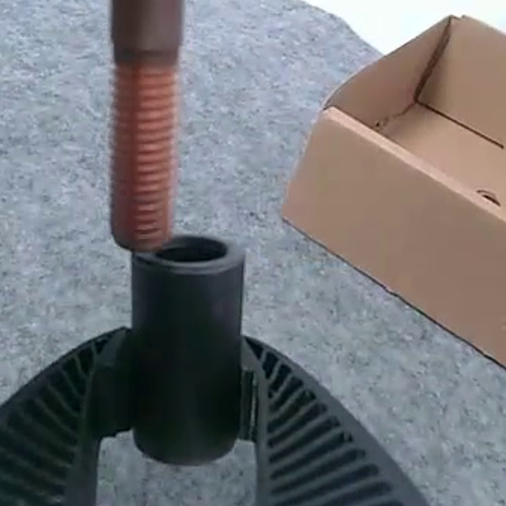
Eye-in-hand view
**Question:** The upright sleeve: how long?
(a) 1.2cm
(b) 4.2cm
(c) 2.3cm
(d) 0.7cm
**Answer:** b

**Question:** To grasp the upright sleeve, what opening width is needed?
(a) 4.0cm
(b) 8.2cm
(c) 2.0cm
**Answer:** c

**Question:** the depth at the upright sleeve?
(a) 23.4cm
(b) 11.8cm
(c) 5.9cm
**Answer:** b

